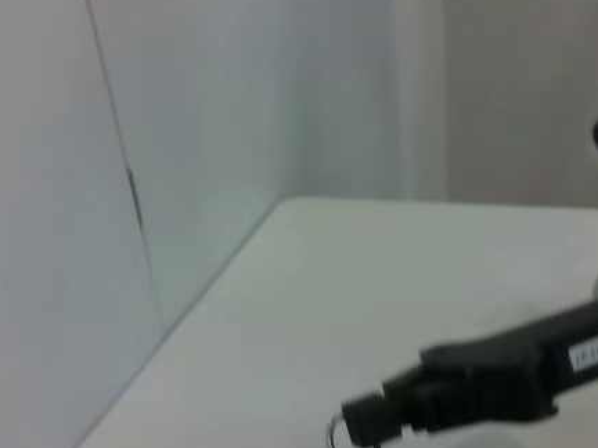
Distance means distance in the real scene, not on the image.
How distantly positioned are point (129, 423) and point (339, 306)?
19.0 cm

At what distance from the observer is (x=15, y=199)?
0.47m

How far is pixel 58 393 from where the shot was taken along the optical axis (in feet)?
1.70

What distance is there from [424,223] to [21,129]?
0.40m

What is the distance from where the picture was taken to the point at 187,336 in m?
0.64

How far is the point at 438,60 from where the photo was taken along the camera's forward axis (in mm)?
1378

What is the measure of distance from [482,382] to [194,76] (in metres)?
0.37

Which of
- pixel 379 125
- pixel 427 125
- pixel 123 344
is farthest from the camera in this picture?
pixel 427 125

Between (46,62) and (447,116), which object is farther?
(447,116)

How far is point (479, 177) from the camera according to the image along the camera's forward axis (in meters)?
1.49

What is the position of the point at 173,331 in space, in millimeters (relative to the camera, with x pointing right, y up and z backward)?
(-97, -83, -646)

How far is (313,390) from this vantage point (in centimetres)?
56.6

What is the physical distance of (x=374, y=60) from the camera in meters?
1.06

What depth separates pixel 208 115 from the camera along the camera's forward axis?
671mm

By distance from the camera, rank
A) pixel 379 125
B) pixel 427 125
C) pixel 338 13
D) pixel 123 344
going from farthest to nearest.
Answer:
pixel 427 125 → pixel 379 125 → pixel 338 13 → pixel 123 344

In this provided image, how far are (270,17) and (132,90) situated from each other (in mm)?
236

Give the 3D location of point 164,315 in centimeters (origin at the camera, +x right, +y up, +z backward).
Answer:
(-10.2, -7.0, -63.1)

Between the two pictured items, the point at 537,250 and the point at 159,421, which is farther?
the point at 537,250

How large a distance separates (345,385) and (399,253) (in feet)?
0.59

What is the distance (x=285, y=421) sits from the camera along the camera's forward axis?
0.54m

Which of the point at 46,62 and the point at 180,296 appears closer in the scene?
the point at 46,62

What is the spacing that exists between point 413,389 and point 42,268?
0.23 m

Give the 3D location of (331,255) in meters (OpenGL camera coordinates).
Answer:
(0.028, -0.027, -0.728)
